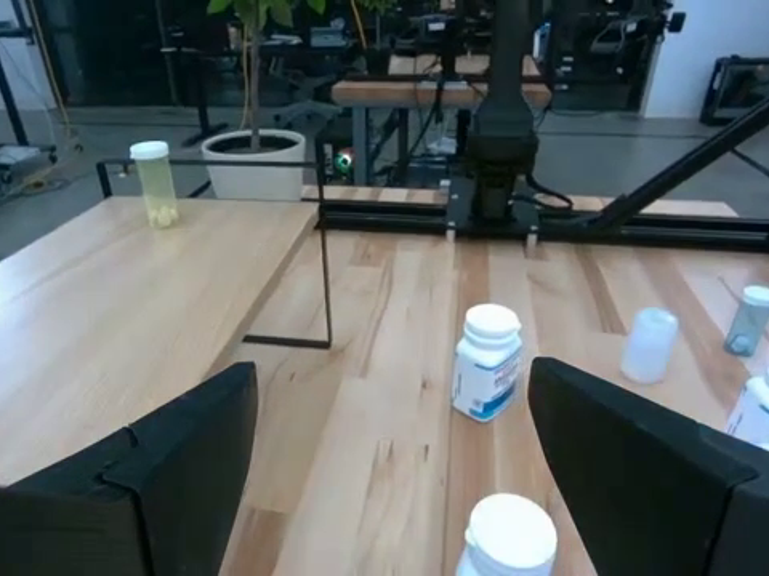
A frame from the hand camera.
Prompt: The small white-capped medicine bottle at (487, 354): how wide? Tell me briefly.
Response: 5.0 cm or so.

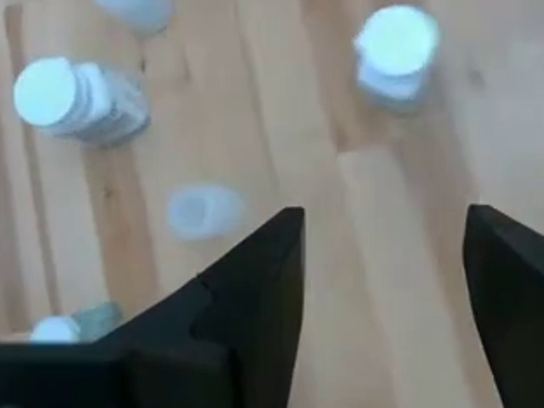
Prompt: The white cap at (398, 39): how wide? Tell me briefly.
Response: 4.1 cm or so.

